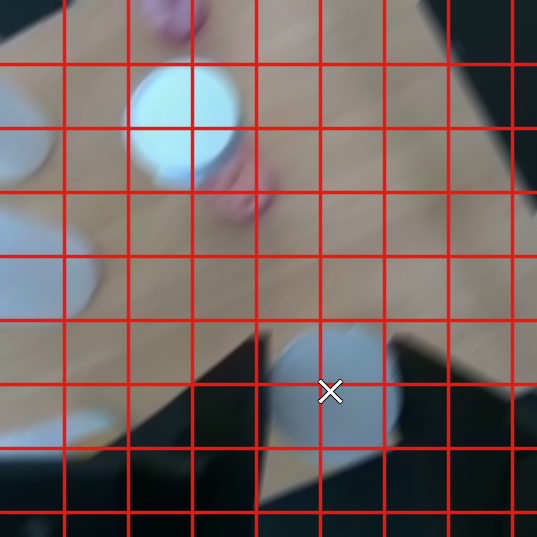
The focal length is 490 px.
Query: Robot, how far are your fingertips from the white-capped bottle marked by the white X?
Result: 1.4 cm.
